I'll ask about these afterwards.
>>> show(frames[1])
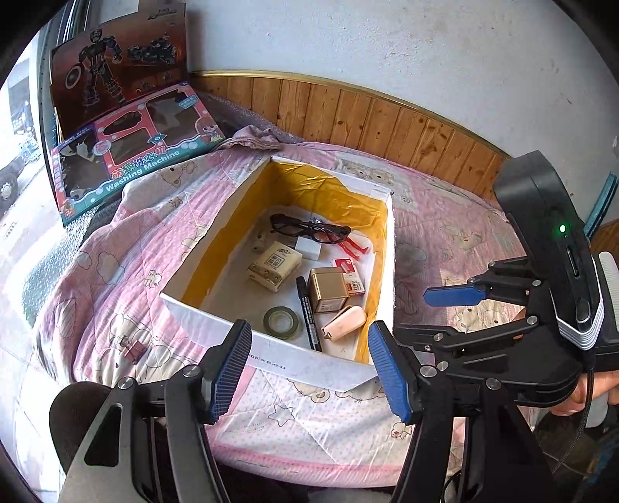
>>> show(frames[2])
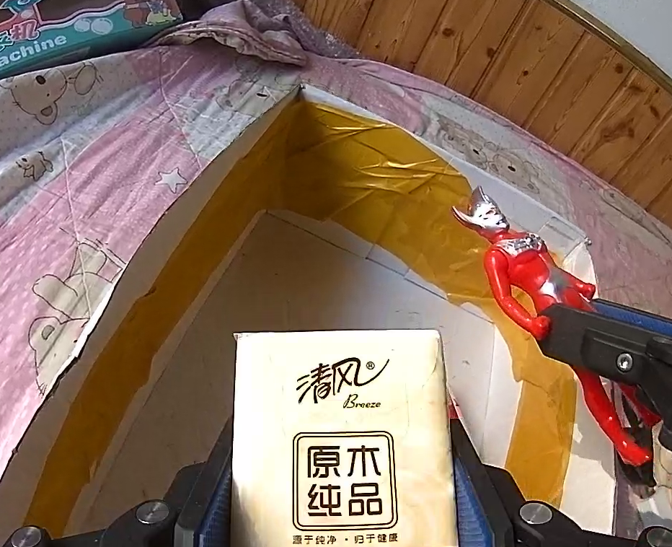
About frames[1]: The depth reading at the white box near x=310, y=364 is 21 centimetres.
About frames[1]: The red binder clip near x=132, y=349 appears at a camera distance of 25 centimetres.
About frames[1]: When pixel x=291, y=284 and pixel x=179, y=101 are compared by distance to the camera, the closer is pixel x=291, y=284.
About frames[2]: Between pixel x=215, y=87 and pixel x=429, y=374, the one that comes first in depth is pixel x=429, y=374.
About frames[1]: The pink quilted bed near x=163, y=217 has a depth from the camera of 42 centimetres.
